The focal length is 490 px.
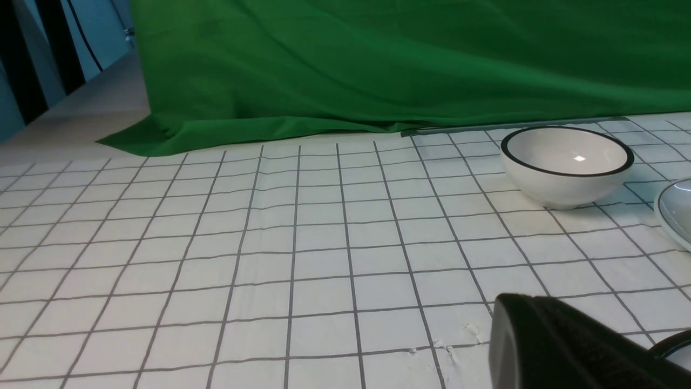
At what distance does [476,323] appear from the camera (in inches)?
13.25

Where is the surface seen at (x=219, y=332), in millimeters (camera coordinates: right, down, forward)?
(-88, 91, 338)

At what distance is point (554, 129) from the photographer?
1.641ft

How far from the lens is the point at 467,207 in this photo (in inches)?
18.53

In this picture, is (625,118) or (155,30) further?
(625,118)

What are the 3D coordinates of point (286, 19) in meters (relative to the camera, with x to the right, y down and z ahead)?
(-0.074, -0.221, 0.597)

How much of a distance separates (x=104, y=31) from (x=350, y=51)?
934 mm

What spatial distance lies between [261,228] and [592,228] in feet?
0.971

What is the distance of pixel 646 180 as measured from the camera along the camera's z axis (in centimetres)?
50.2

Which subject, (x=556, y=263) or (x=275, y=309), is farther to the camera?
(x=556, y=263)

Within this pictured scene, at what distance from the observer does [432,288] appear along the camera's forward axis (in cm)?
37.1

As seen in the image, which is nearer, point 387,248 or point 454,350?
point 454,350

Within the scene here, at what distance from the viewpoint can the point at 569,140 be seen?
1.621 feet

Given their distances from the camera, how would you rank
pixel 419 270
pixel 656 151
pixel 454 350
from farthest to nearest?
pixel 656 151
pixel 419 270
pixel 454 350

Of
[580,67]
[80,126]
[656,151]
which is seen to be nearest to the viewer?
[656,151]

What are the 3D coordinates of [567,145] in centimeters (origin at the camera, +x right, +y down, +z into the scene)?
(22.2, -5.5, 49.3)

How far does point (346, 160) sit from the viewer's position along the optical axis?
22.54 inches

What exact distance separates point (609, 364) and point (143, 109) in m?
0.774

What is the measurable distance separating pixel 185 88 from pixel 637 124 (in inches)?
22.87

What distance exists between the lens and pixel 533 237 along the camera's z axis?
0.424 meters

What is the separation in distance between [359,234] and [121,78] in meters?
0.693

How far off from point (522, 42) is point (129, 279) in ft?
1.734

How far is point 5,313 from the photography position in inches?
14.34
